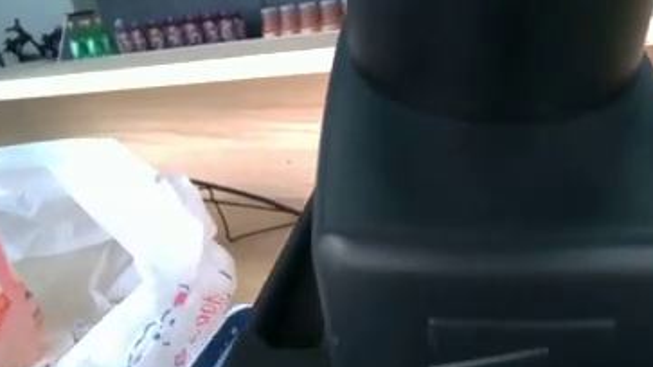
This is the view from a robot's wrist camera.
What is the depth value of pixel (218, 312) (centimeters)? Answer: Pixel (218, 312) sits about 42.5 cm away.
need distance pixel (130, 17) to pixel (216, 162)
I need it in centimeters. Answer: About 162.3 cm.
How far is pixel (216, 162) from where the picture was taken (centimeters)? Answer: Pixel (216, 162) sits about 69.8 cm away.
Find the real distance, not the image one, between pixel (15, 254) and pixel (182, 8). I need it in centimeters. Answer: Approximately 170.6 cm.
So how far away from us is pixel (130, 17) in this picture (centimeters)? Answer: It's about 213.4 cm away.
